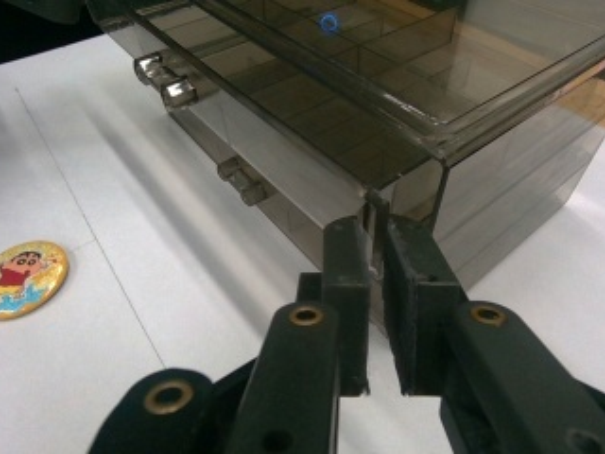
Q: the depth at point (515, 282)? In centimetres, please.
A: 19 cm.
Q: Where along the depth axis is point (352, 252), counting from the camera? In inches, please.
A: 3 in.
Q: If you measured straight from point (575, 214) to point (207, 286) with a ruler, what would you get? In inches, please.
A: 8 in.
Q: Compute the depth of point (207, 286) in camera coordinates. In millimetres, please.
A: 201 mm.
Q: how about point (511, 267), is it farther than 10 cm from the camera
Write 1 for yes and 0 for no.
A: 1
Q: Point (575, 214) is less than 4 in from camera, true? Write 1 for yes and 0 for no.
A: 0
